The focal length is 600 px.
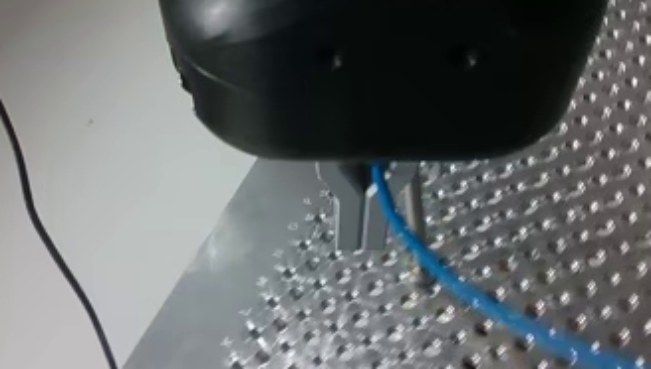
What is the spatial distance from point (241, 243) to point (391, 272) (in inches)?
3.70

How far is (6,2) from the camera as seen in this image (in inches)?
72.13

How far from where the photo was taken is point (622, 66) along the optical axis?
38.9cm

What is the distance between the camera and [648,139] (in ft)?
1.166

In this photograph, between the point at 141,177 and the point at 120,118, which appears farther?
the point at 120,118

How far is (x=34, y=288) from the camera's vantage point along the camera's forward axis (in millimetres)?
1229

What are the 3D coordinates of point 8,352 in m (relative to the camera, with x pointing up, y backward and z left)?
(-0.326, -1.158, 0.615)

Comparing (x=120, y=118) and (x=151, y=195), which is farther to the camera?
(x=120, y=118)

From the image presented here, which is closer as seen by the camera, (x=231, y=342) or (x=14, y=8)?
(x=231, y=342)

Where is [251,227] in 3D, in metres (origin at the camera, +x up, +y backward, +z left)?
(-0.026, -0.370, 0.046)

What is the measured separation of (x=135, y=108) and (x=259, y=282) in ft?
4.013

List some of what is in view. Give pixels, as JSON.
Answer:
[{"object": "blue cable", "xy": [503, 318]}]

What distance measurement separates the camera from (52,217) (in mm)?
1321

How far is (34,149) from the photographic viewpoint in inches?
57.07

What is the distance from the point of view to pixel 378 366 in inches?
12.19

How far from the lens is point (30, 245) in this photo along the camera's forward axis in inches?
51.02

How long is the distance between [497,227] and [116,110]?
4.289 feet

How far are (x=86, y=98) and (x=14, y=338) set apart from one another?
0.626 metres
